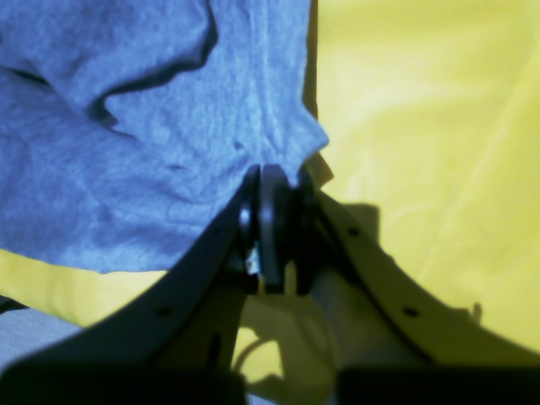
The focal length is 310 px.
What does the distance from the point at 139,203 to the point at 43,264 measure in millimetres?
76

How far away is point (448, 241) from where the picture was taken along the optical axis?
0.576 ft

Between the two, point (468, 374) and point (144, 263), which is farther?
point (144, 263)

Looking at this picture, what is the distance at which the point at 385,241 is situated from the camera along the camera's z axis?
17.5cm

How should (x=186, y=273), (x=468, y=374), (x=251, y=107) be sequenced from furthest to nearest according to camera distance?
(x=251, y=107) > (x=186, y=273) > (x=468, y=374)

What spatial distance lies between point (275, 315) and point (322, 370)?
0.047m

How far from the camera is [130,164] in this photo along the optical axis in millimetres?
157

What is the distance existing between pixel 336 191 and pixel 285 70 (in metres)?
0.071

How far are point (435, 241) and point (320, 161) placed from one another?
0.083 metres

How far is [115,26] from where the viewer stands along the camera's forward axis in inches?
5.65

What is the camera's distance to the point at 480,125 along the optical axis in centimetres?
16.5

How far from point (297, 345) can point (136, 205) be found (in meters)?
0.123

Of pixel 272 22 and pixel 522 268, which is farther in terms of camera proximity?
pixel 522 268

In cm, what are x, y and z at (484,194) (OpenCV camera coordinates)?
(12.4, -0.5, 17.1)

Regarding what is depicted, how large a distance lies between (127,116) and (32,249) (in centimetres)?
8.9

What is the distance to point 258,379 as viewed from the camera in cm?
19.0

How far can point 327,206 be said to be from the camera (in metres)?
0.098

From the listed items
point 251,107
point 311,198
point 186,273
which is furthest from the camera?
point 251,107

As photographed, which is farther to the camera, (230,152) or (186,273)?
(230,152)

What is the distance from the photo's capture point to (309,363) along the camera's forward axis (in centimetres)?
18.8

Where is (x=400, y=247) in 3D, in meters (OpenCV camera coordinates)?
(0.076, 0.026, 0.176)

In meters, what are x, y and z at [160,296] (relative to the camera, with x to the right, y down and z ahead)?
(-0.022, 0.019, 0.063)

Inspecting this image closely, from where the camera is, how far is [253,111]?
0.469ft
